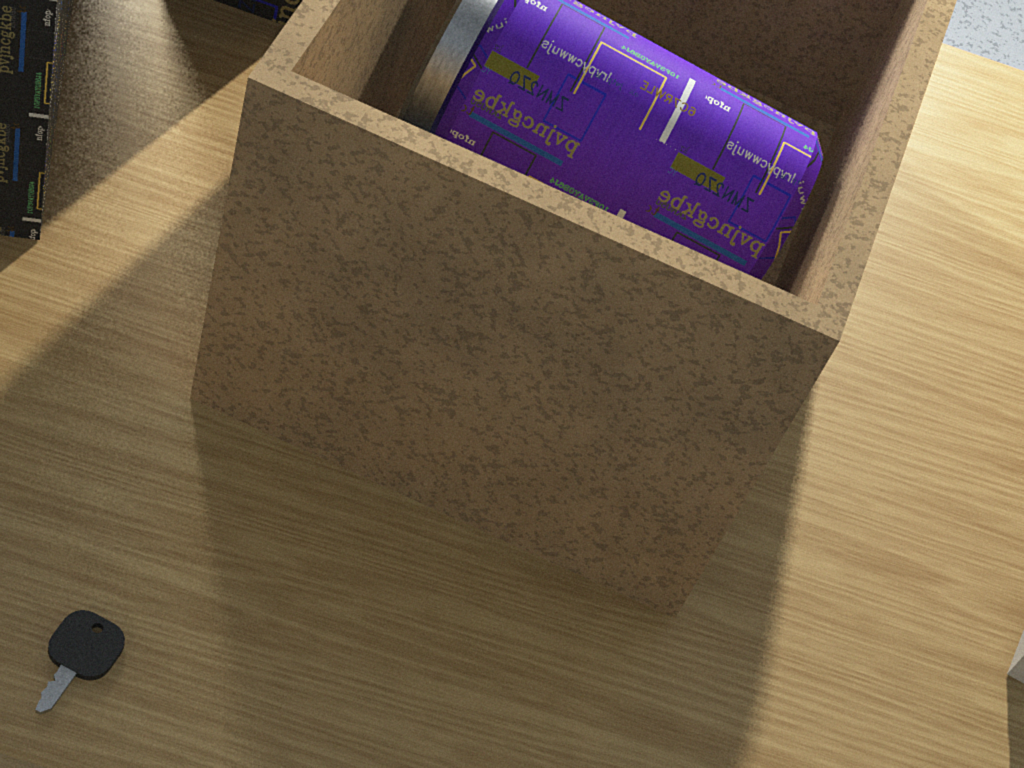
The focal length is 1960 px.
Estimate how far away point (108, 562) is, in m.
0.689
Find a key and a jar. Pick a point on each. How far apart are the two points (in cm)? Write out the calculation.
Key: at (80, 653), depth: about 66.2 cm
Jar: at (617, 125), depth: about 70.5 cm
Offset in the image plane: about 26.0 cm
Depth offset = 70.5 - 66.2 = 4.3 cm
Distance = sqrt(offset in the image plane^2 + depth offset^2) = sqrt(26.0^2 + 4.3^2) = 26.4 cm
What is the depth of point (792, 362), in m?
0.614
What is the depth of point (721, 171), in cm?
70.7
